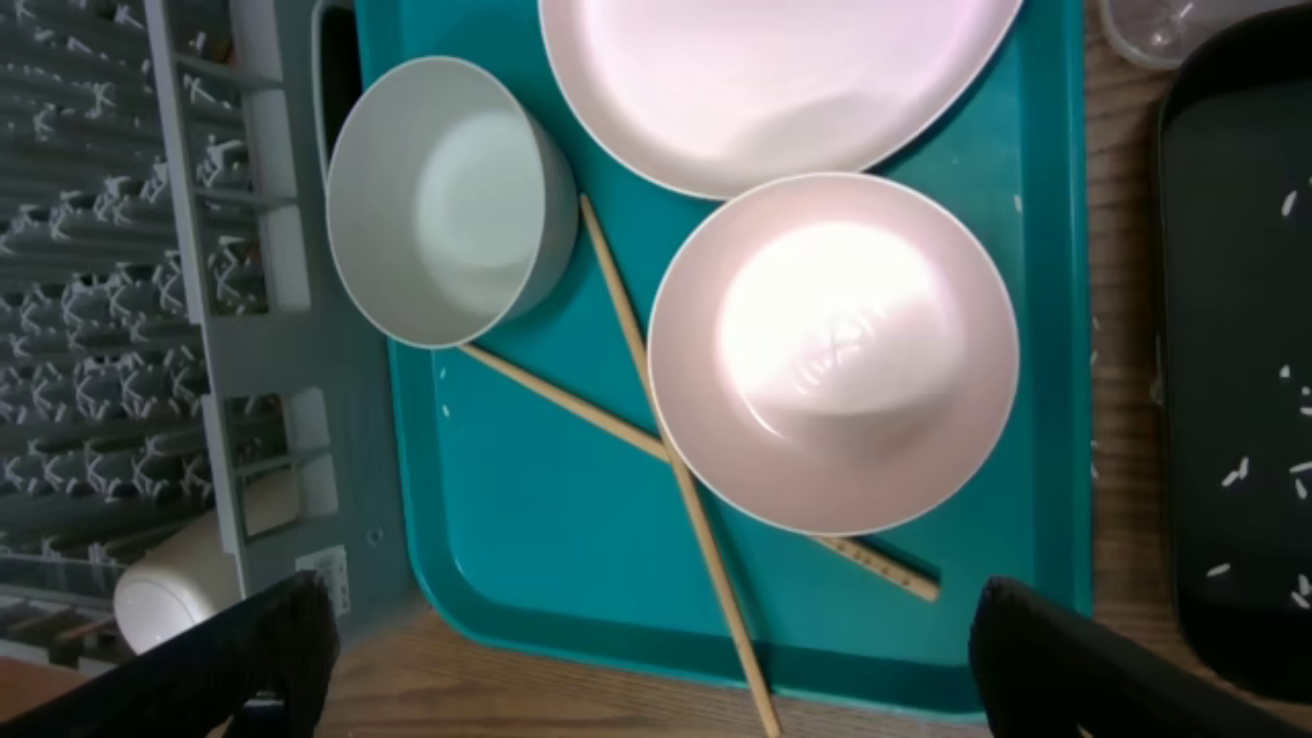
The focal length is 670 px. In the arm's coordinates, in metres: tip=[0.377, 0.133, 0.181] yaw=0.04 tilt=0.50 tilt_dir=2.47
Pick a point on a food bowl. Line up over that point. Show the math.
Food bowl: pixel (835, 345)
Going straight down, the gripper lands at: (831, 410)
Gap right in the picture ~ 0.001 m
Gap up in the picture ~ 0.025 m
Picture right, in the arm's axes = (cos(yaw), sin(yaw)) = (cos(0.04), sin(0.04)) = (0.999, 0.040)
Picture up, in the arm's axes = (-sin(yaw), cos(yaw)) = (-0.040, 0.999)
Move = gap right * picture right + gap up * picture up = 0.001 * (0.999, 0.040) + 0.025 * (-0.040, 0.999) = (0.000, 0.025) m
Goal = tip + move = (0.377, 0.133) + (0.000, 0.025) = (0.377, 0.158) m
Length of the move = sqrt(0.000**2 + 0.025**2) = 0.025 m
Lined up before moving (within 0.02 m)? 0.025 >= 0.02, so no
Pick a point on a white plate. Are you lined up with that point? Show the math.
White plate: pixel (734, 93)
Going straight down, the gripper lands at: (831, 410)
Gap right in the picture ~ -0.042 m
Gap up in the picture ~ 0.125 m
Picture right, in the arm's axes = (cos(yaw), sin(yaw)) = (cos(0.04), sin(0.04)) = (0.999, 0.040)
Picture up, in the arm's axes = (-sin(yaw), cos(yaw)) = (-0.040, 0.999)
Move = gap right * picture right + gap up * picture up = -0.042 * (0.999, 0.040) + 0.125 * (-0.040, 0.999) = (-0.047, 0.123) m
Goal = tip + move = (0.377, 0.133) + (-0.047, 0.123) = (0.330, 0.256) m
Length of the move = sqrt((-0.047)**2 + 0.123**2) = 0.132 m
Lined up (within 0.02 m)? 0.132 >= 0.02, so no
